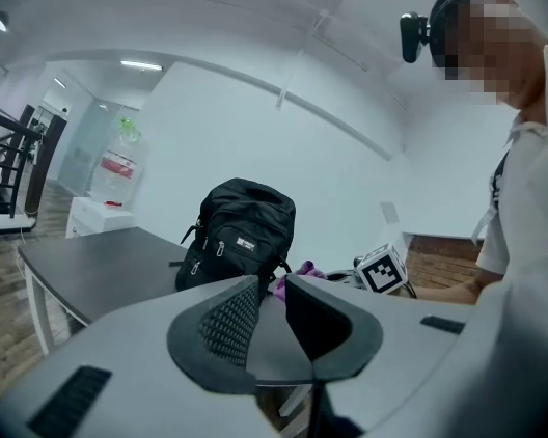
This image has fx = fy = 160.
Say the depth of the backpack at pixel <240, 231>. approx. 18.7 inches
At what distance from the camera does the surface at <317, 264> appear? approx. 47.4 inches
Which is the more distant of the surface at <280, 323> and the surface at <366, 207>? the surface at <366, 207>
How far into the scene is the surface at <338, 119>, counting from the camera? approx. 45.7 inches
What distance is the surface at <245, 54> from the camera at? approx. 37.2 inches
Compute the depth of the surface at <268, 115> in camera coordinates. approx. 41.8 inches
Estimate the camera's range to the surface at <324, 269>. approx. 48.1 inches
